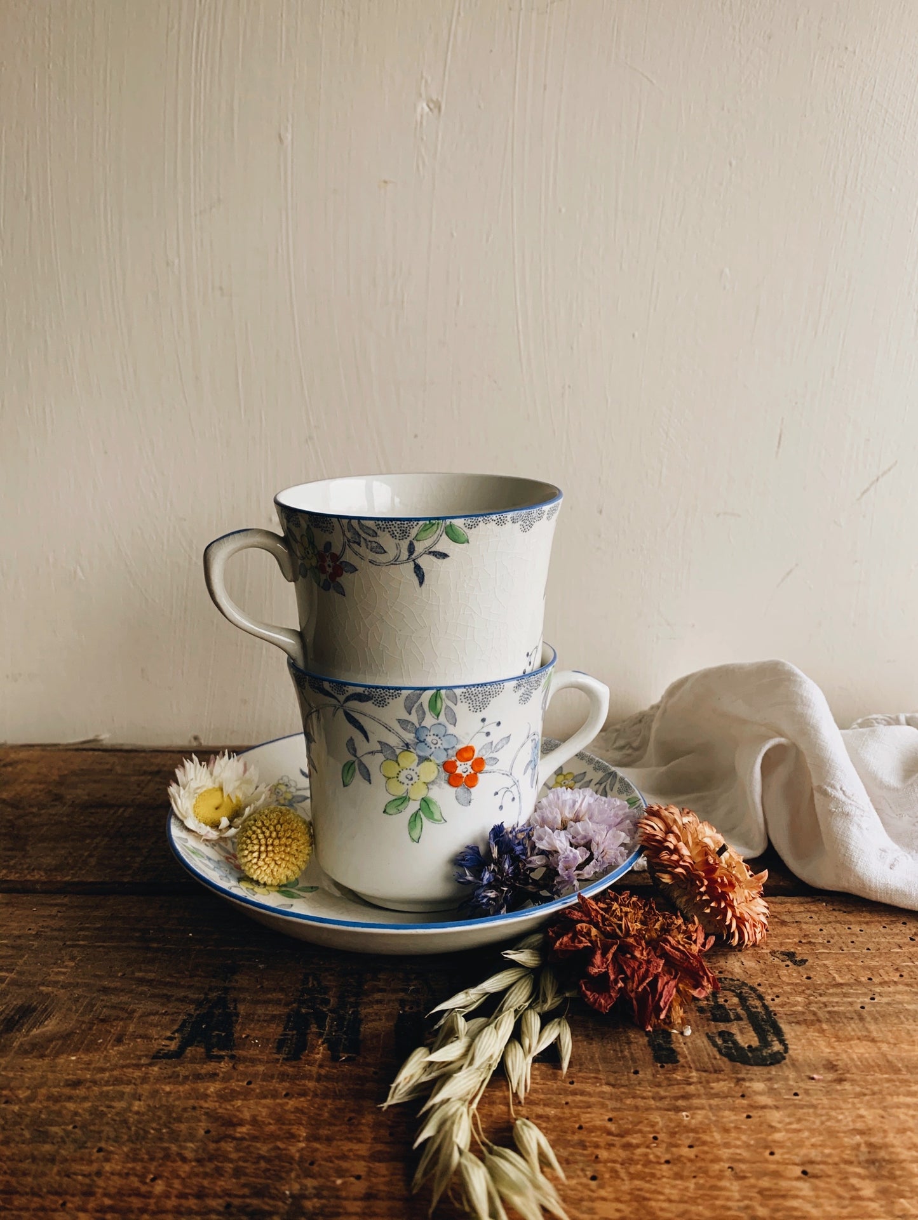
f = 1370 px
The vector from the upper teacup at (406, 575) to the lower teacup at (426, 773) has a length of 6.0cm.
The z-distance from the camera to the saucer is 41.7cm.
The object referred to as the upper teacup at (406, 575) is roughly 9.7cm long.
The true length of the lower teacup at (426, 773), not its pixel size, is 9.5cm.
